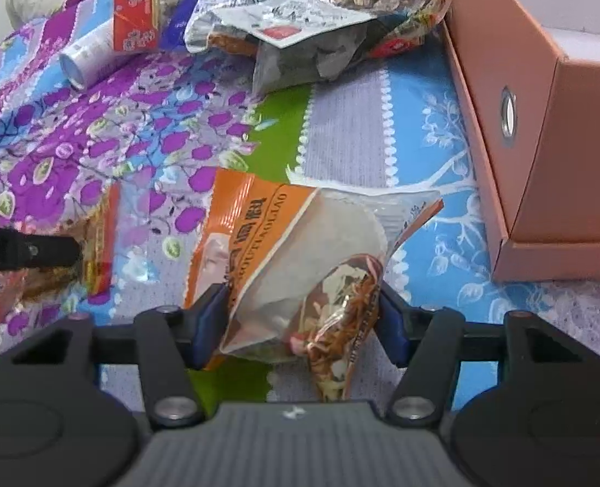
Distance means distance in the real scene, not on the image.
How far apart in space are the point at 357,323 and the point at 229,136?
0.21 metres

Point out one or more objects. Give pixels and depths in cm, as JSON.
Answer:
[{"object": "brown packet", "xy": [93, 250], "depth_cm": 22.7}]

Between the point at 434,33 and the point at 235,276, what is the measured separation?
13.29 inches

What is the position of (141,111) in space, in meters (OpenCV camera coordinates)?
(-0.142, -0.115, 0.328)

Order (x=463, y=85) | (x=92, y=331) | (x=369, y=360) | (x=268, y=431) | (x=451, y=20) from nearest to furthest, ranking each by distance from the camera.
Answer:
(x=268, y=431), (x=92, y=331), (x=369, y=360), (x=463, y=85), (x=451, y=20)

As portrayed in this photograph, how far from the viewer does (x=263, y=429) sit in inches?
2.18

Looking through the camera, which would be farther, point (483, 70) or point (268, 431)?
point (483, 70)

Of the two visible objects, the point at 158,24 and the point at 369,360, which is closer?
the point at 369,360

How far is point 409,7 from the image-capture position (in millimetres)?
315

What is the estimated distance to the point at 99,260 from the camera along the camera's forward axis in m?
0.22

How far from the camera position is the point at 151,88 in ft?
1.18

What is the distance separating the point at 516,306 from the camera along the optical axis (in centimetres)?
17.6

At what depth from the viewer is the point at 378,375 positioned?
0.544ft

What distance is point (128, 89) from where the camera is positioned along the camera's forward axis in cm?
36.3

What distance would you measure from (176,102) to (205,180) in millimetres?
125

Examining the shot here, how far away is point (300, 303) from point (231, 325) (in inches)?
0.93

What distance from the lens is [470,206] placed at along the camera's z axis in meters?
0.22

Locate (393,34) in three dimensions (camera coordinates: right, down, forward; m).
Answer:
(0.079, -0.171, 0.298)
